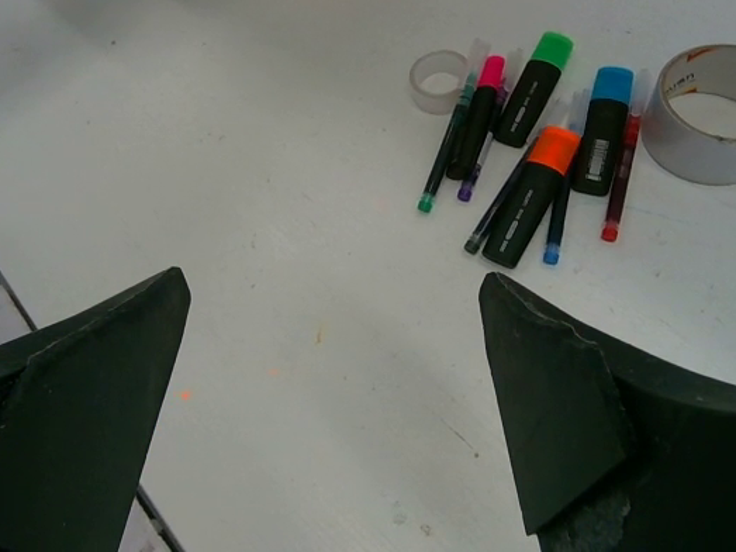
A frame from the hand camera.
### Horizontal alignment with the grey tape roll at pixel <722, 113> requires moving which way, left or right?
right

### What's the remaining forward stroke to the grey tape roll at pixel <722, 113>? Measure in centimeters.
22.5

